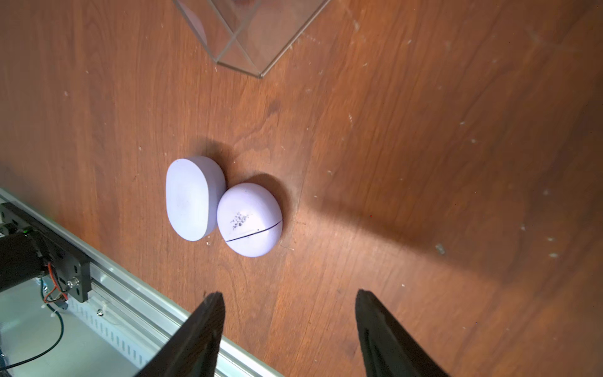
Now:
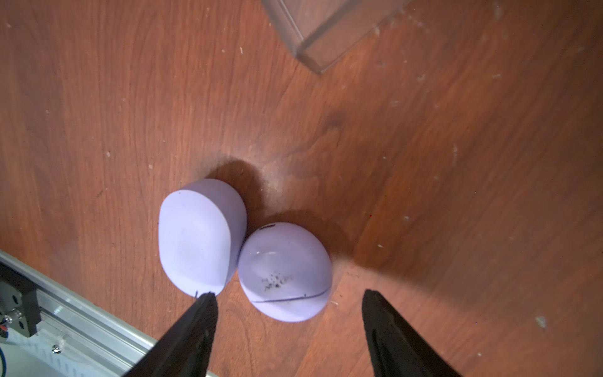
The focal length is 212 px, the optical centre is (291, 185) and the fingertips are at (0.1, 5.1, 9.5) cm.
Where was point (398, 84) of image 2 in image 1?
[308, 78]
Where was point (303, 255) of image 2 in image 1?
[258, 201]
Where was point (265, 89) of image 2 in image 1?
[231, 92]
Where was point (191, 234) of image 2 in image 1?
[183, 189]
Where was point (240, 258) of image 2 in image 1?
[217, 209]
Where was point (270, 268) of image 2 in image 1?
[235, 211]
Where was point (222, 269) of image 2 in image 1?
[204, 214]
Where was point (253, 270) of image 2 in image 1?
[225, 215]
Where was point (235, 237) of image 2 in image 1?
[213, 192]
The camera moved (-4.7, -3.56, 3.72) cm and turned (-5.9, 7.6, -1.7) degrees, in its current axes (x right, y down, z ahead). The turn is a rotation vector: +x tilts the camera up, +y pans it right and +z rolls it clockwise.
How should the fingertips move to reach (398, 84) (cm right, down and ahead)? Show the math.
Same point in image 1: (308, 78)
Lens distortion: small
Corrected for the turn = (308, 78) rotated by (5.9, -7.6, 1.7) degrees = (284, 50)
Parallax in x = 284 - 398 = -114 px
Pixels from centre = 284 - 291 = -7 px
Depth = (focal length · move right - pixels from centre · move ahead) / parallax = (212 · (-4.7) - (-7) · 3.72) / (-114) = (-996.4 - (-26.04)) / (-114) = -970.36 / (-114) = 8.5 cm
Right of the camera ≈ 4.3 cm
Down from the camera ≈ -3.8 cm
Offset = (right, down, depth) - fingertips = (4.3, -3.8, 8.5) - (0.1, 5.1, 9.5) = (4.2, -8.9, -1.0) cm
Would the fingertips close on that exact spot? no
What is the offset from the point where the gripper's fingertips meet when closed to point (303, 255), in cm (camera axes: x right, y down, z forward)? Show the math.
Same point in image 1: (258, 201)
Lens distortion: small
Corrected for the turn = (258, 201) rotated by (5.9, -7.6, 1.7) degrees = (228, 178)
Parallax in y = 178 - 255 = -77 px
Pixels from centre = 178 - 185 = -7 px
Depth = (focal length · move down - pixels from centre · move ahead) / parallax = (212 · (-3.56) - (-7) · 3.72) / (-77) = (-754.72 - (-26.04)) / (-77) = -728.68 / (-77) = 9.5 cm
Right of the camera ≈ 0.5 cm
Down from the camera ≈ 2.9 cm
Offset = (right, down, depth) - fingertips = (0.5, 2.9, 9.5) - (0.1, 5.1, 9.5) = (0.4, -2.2, 0.0) cm
Would the fingertips close on that exact spot? no
